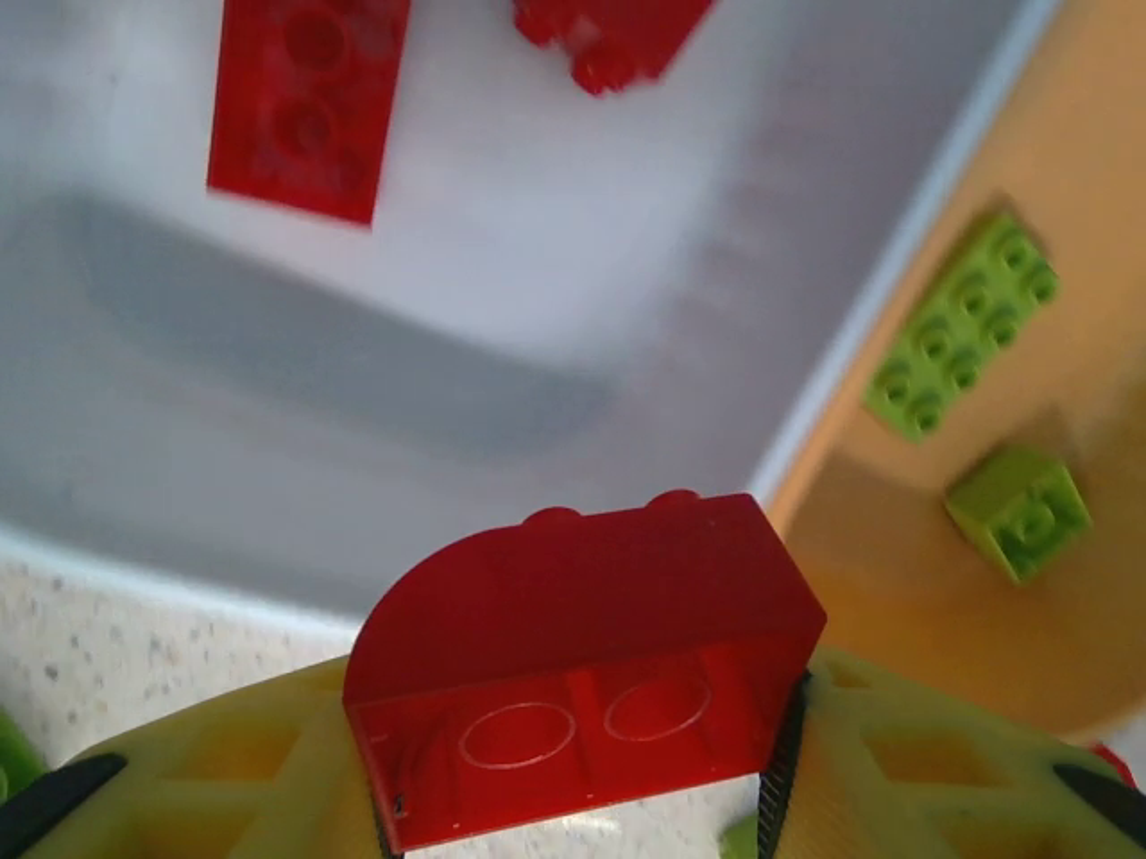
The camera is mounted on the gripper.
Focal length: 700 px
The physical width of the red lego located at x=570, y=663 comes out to two inches.
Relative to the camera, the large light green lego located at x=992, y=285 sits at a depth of eight inches.
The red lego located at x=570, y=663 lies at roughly three inches from the camera.
